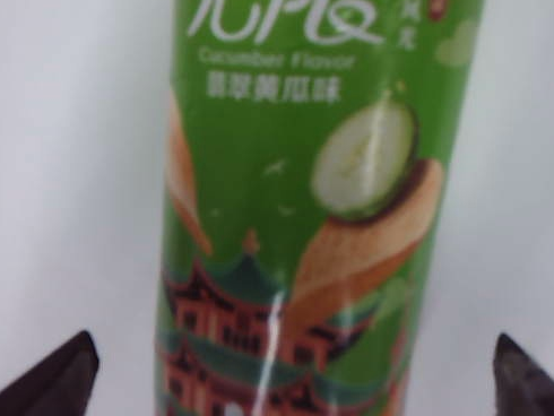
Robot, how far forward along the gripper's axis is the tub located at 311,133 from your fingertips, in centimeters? In the gripper's forward direction, the gap from the tips to the tub located at 311,133 measures 1.8 centimeters.
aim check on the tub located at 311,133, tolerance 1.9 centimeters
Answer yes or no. No
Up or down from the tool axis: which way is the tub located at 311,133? To aim directly at the tub located at 311,133, the end effector must shift, in its own frame, up.
